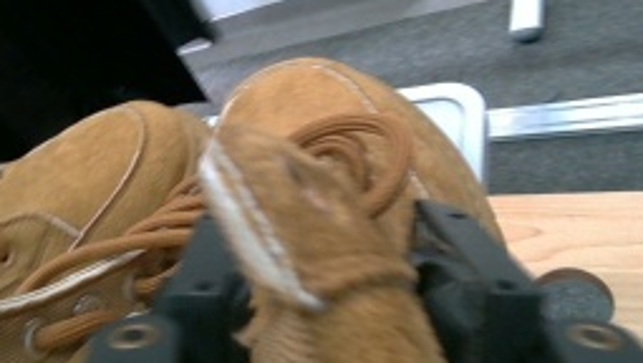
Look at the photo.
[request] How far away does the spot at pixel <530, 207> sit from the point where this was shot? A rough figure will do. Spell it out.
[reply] Forty-one centimetres
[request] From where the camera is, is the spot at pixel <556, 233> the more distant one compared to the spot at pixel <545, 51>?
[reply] No
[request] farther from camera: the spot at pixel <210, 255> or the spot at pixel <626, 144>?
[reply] The spot at pixel <626, 144>
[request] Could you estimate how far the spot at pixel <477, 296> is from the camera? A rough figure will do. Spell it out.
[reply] Eight centimetres
